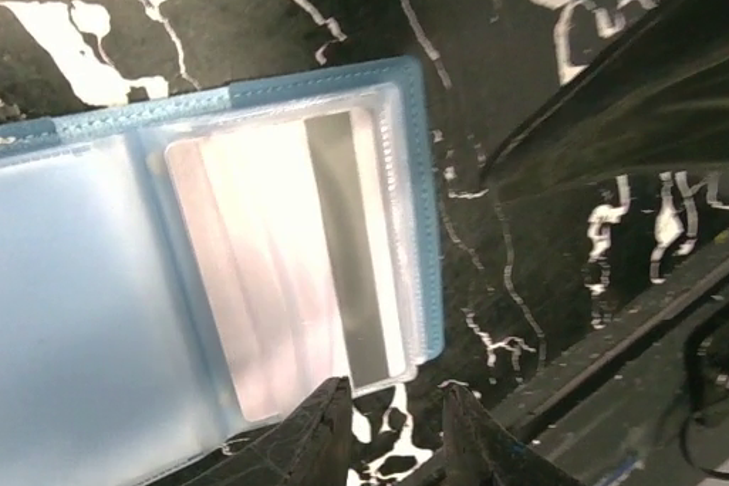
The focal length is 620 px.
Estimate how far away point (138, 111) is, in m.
0.152
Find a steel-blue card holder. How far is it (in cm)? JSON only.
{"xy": [19, 330], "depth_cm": 15.0}
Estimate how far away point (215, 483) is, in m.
0.085
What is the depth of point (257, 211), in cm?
16.9
